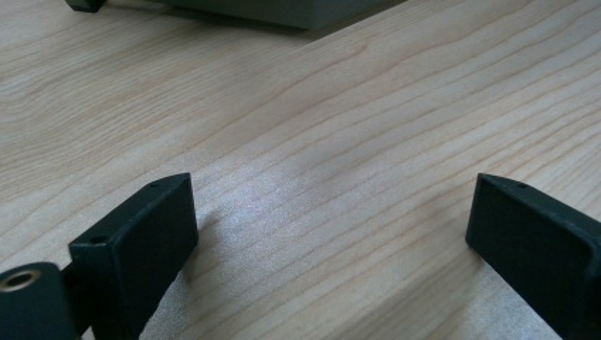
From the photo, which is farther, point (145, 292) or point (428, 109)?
point (428, 109)

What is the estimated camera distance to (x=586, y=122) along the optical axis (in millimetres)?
122

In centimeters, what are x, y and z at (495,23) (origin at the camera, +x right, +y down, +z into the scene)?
(9.4, -7.1, 14.7)

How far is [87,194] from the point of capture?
0.105 meters

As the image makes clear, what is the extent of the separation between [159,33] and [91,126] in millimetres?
58

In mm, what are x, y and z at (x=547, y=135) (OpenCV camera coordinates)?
(97, -14, 119)

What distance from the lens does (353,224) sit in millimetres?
106

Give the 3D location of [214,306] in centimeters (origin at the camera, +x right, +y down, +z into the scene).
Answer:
(-2.5, 4.0, 9.1)

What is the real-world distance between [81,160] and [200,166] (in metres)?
0.042

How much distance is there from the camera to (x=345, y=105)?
0.127m

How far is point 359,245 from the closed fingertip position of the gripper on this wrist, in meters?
0.023

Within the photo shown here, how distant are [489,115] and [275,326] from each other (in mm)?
113

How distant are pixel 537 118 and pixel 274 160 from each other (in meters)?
0.107

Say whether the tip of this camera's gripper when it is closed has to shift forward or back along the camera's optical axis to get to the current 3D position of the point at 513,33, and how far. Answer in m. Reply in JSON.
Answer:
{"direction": "forward", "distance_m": 0.031}

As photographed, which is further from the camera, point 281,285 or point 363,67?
point 363,67

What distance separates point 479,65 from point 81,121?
6.65 inches

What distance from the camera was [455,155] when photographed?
4.59 inches

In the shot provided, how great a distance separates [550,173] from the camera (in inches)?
4.42

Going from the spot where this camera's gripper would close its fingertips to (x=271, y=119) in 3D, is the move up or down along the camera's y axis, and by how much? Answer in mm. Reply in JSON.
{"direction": "up", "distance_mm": 28}

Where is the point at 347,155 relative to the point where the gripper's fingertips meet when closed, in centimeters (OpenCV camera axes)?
(0.9, -1.3, 0.4)

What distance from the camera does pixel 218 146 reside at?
12.1 centimetres

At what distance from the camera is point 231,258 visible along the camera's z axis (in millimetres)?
99

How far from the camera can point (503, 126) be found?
0.398 feet

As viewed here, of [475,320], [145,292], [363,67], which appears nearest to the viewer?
[145,292]

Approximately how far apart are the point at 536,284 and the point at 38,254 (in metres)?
0.132

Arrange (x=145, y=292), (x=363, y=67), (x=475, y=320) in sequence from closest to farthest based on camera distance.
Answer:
(x=145, y=292)
(x=475, y=320)
(x=363, y=67)

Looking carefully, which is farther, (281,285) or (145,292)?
(281,285)
